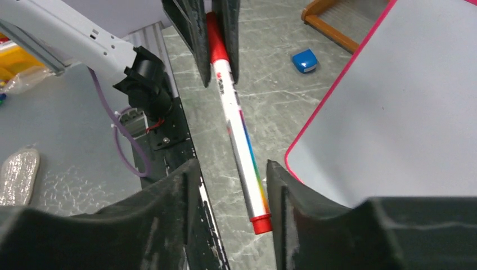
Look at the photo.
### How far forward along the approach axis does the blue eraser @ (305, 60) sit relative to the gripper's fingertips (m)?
0.376

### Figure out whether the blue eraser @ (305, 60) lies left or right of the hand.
right

